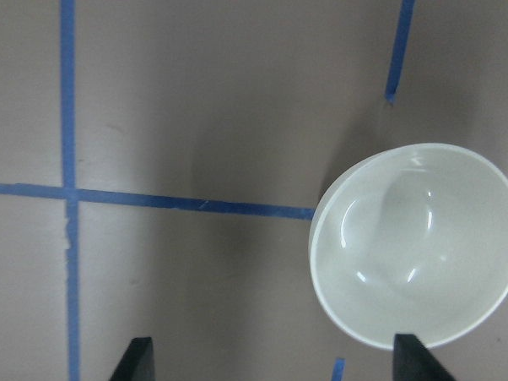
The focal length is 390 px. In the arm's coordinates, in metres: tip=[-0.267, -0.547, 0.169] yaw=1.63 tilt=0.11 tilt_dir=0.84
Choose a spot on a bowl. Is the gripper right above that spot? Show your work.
Bowl: pixel (409, 231)
Where the gripper would land: (240, 234)
Gap right in the picture ≈ 0.144 m
Gap up in the picture ≈ -0.003 m
Picture right, in the arm's axes = (cos(yaw), sin(yaw)) = (cos(1.63), sin(1.63)) = (-0.059, 0.998)
Picture up, in the arm's axes = (-sin(yaw), cos(yaw)) = (-0.998, -0.059)
Move = gap right · picture right + gap up · picture up = 0.144 · (-0.059, 0.998) + (-0.003) · (-0.998, -0.059) = (-0.006, 0.144) m
Target = tip + move = (-0.267, -0.547) + (-0.006, 0.144) = (-0.273, -0.403) m
Distance to move = √((-0.006)² + 0.144²) = 0.144 m
Lined up (within 0.02 m)? 0.144 ≥ 0.02, so no
